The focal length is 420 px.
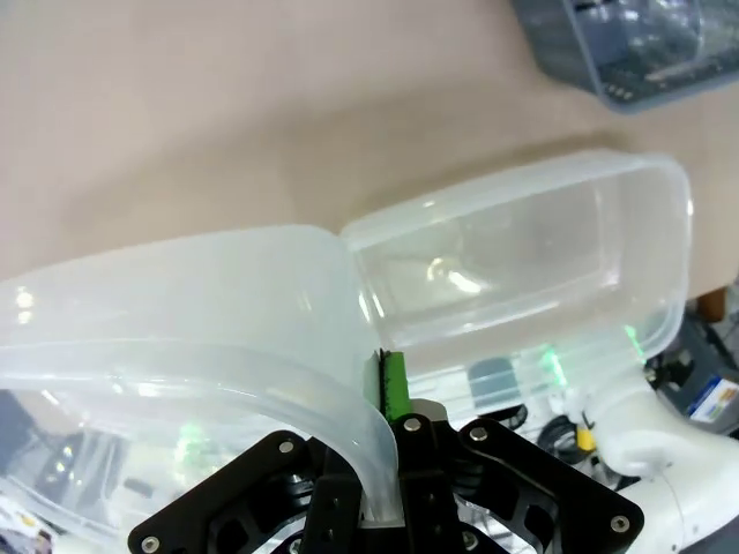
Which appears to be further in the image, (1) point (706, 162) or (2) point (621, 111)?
(1) point (706, 162)

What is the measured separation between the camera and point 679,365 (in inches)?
55.49

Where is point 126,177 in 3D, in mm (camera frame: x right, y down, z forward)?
(-244, -109, 365)

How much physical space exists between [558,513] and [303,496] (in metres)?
0.065

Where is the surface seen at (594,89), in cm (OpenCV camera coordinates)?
(15.0, -13.1, 23.2)

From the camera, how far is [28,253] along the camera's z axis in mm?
409

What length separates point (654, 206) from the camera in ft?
1.239

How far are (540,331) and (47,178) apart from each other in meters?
0.591

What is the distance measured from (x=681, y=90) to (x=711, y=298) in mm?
1811

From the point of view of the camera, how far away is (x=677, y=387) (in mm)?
1361

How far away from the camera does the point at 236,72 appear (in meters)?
0.320

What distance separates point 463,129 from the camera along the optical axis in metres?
0.347

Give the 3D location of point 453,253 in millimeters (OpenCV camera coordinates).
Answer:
(82, -32, 409)

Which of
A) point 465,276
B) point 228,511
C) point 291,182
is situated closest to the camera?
point 228,511

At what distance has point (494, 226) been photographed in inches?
15.50

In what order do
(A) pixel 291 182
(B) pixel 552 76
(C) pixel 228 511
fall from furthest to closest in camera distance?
1. (A) pixel 291 182
2. (B) pixel 552 76
3. (C) pixel 228 511

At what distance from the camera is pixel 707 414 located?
1.206m

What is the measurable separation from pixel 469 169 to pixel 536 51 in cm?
12.5

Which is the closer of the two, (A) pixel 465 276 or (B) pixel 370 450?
(B) pixel 370 450

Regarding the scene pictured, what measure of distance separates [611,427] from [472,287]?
0.935ft

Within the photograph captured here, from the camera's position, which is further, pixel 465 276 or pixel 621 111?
pixel 465 276

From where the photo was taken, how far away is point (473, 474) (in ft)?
0.336

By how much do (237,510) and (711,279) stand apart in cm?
58.9
